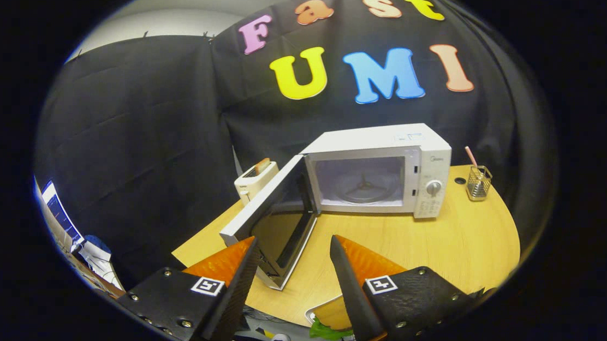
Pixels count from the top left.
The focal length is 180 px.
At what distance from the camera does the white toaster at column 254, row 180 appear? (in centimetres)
approximately 64.7 centimetres
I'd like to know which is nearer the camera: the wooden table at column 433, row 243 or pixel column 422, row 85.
the wooden table at column 433, row 243
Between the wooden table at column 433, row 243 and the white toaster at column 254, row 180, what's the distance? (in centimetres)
approximately 62.9 centimetres
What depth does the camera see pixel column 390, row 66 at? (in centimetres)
approximately 61.6 centimetres
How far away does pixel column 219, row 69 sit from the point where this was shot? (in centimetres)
approximately 97.9 centimetres
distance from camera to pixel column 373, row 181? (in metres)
approximately 0.611 metres
